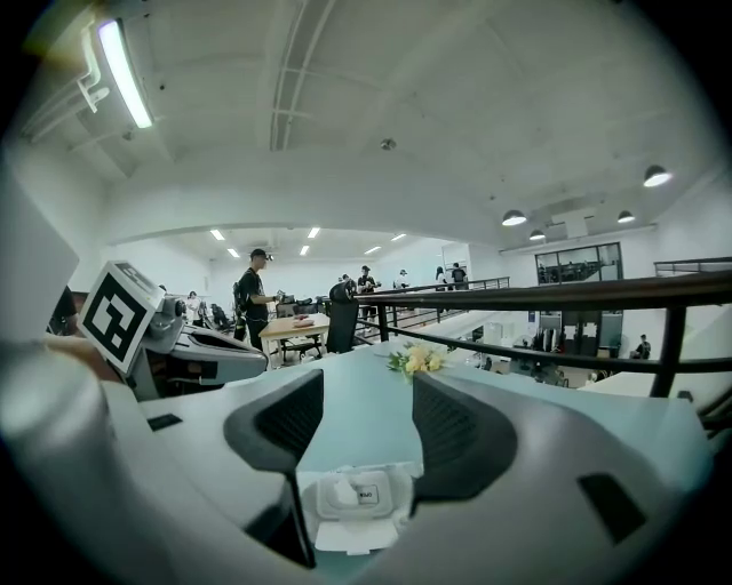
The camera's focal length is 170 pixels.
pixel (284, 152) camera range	209 cm
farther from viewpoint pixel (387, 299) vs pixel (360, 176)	pixel (360, 176)
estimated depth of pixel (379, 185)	282 cm
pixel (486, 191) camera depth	335 cm
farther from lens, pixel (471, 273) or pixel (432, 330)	pixel (471, 273)
